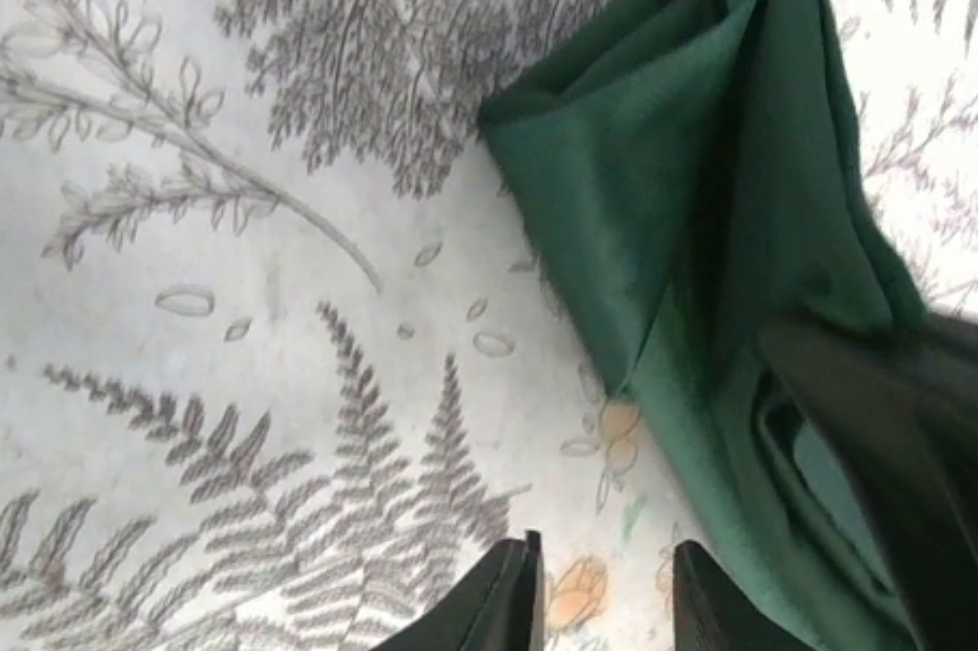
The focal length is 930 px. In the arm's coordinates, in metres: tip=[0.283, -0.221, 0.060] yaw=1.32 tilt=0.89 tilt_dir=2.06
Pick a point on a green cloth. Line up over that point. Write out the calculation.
Green cloth: at (669, 138)
Going straight down, the gripper lands at: (434, 469)
Offset right in the picture ≈ 0.040 m
Offset up in the picture ≈ 0.063 m
Picture right, in the arm's axes = (cos(yaw), sin(yaw)) = (cos(1.32), sin(1.32)) = (0.248, 0.969)
Picture up, in the arm's axes = (-sin(yaw), cos(yaw)) = (-0.969, 0.248)
Move = offset right · picture right + offset up · picture up = 0.040 · (0.248, 0.969) + 0.063 · (-0.969, 0.248) = (-0.051, 0.054) m
Goal = tip + move = (0.283, -0.221) + (-0.051, 0.054) = (0.232, -0.167) m
Distance to move = √((-0.051)² + 0.054²) = 0.074 m
Lined up before the move (within 0.02 m)? 0.074 ≥ 0.02, so no
